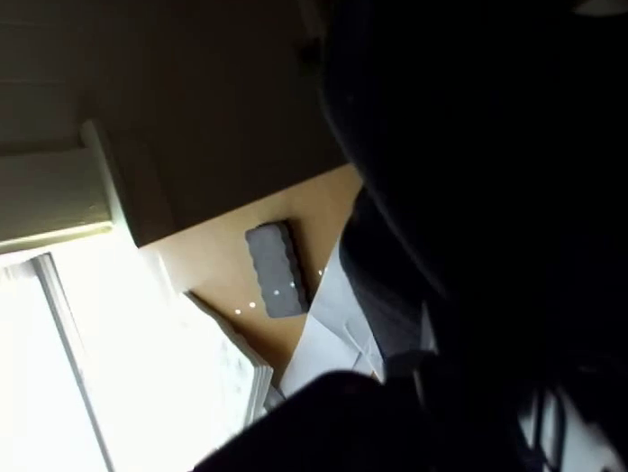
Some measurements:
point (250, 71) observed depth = 1295 millimetres
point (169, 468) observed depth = 967 millimetres
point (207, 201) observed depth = 1133 millimetres
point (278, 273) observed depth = 737 millimetres
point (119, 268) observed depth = 953 millimetres
